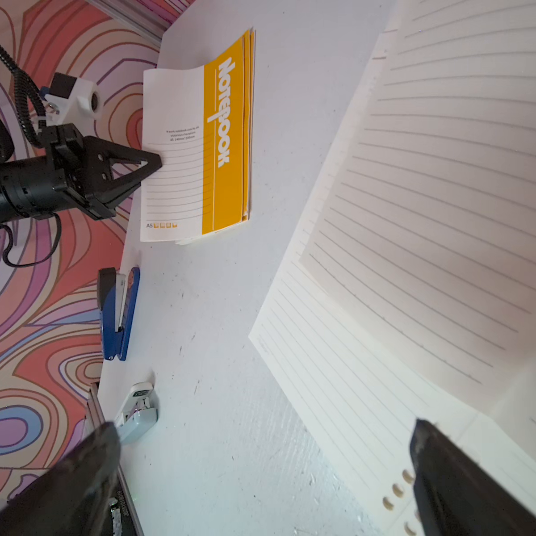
1. A scanner reads this picture one horizontal line at a time, beginning with the bottom line. Which of the blue stapler at (115, 285) or the notebook at (196, 198) does it reach first?
A. the blue stapler
B. the notebook
A
2. If this photo were flipped top-to-bottom, on which side of centre would the blue stapler at (115, 285) be: right or left?
A. right
B. left
B
3. Is a leftward move in the image the correct choice for getting from the notebook at (196, 198) to the blue stapler at (115, 285)?
A. no
B. yes
B
